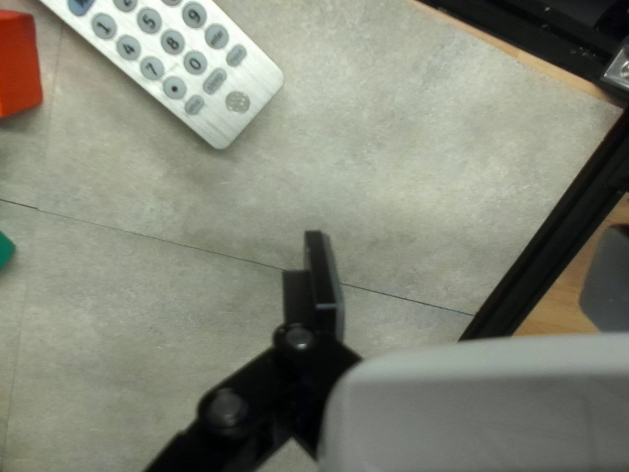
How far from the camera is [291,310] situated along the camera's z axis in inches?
4.98

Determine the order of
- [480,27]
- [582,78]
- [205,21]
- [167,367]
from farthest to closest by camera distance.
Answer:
[167,367] → [582,78] → [480,27] → [205,21]

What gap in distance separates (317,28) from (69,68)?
0.389ft

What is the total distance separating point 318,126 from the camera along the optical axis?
25.0 cm

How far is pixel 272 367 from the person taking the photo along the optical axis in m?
0.11

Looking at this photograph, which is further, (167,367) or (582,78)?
(167,367)

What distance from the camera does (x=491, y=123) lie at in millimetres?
265

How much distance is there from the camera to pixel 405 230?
0.969ft

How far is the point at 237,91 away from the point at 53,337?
206 millimetres

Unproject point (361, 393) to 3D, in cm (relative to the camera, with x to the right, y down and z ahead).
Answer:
(0.8, 2.6, 7.7)

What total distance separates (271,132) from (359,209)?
71 mm

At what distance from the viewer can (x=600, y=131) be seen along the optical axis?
278mm

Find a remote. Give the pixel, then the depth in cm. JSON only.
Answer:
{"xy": [172, 62], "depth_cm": 20.2}

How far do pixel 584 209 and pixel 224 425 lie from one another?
27.2cm

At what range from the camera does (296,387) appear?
101mm

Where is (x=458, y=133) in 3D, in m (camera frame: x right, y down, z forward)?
(0.079, -0.057, 0.265)

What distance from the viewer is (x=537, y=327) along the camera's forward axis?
0.36 metres

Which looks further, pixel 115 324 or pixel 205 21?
pixel 115 324
